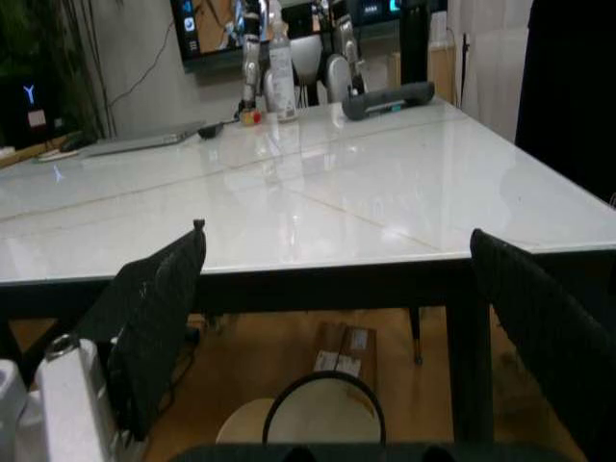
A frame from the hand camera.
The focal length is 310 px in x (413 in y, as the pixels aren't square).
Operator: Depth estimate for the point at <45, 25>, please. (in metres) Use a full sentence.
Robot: Looking through the camera, the point at <45, 25> is about 2.281 metres away.
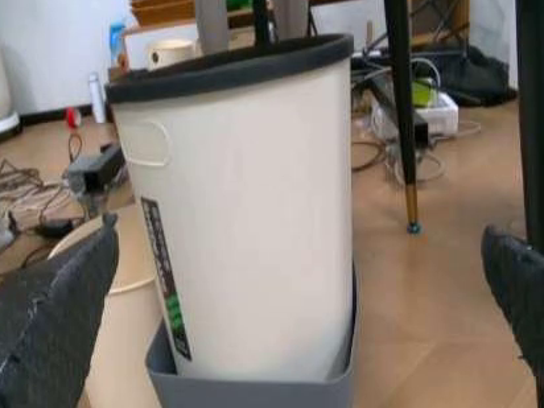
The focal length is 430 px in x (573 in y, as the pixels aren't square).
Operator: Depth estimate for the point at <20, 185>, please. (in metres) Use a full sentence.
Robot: Looking through the camera, the point at <20, 185> is about 1.749 metres away.
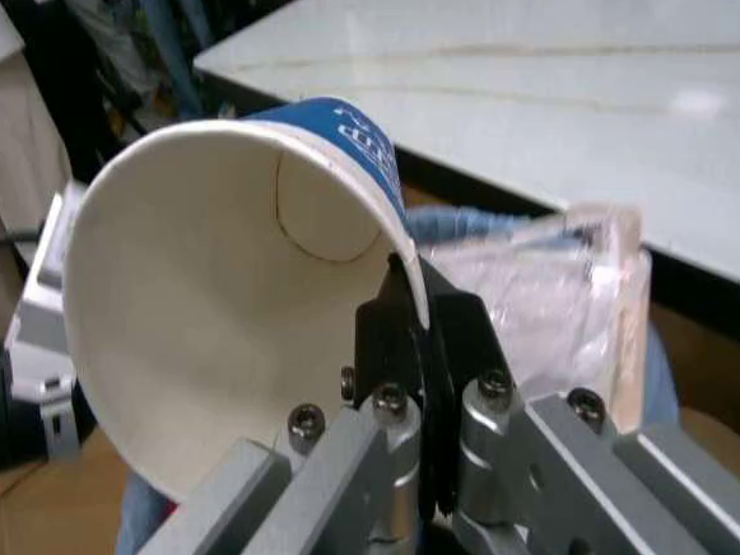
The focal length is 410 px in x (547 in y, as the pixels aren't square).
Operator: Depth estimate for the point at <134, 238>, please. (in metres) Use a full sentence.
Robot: Looking through the camera, the point at <134, 238> is about 0.132 metres away.
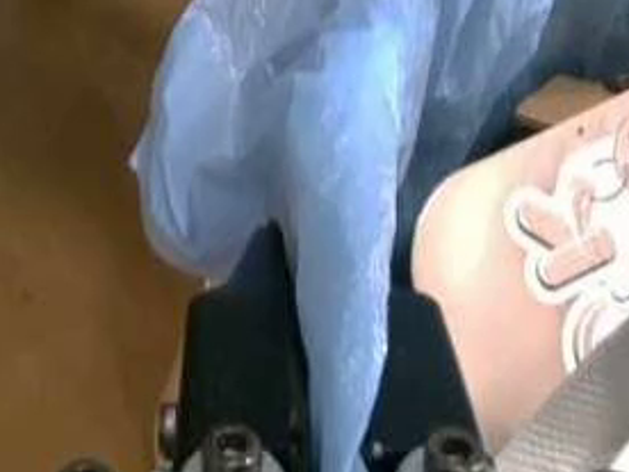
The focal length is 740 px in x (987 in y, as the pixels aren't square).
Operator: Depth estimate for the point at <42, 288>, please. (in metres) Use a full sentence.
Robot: Looking through the camera, the point at <42, 288> is about 0.979 metres away.
